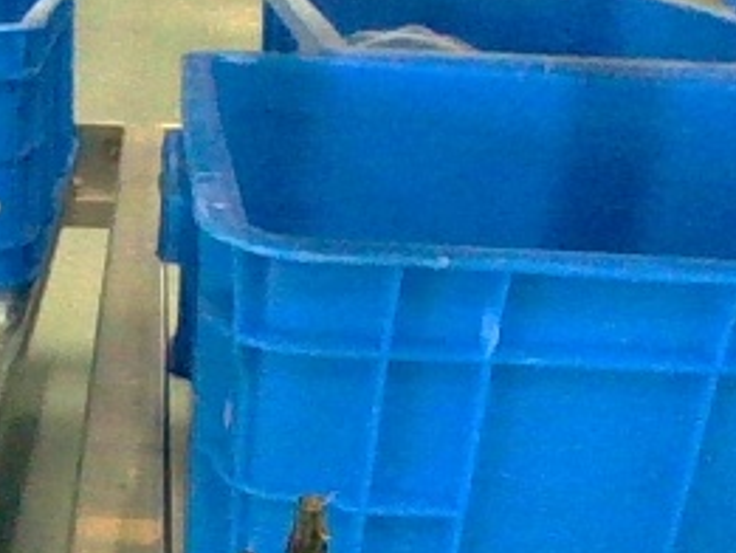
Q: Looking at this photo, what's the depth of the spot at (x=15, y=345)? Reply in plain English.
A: The spot at (x=15, y=345) sits about 64.2cm away.
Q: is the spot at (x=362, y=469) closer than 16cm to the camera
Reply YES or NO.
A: NO.
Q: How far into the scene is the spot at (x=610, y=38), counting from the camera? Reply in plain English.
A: Close to 101.6cm.
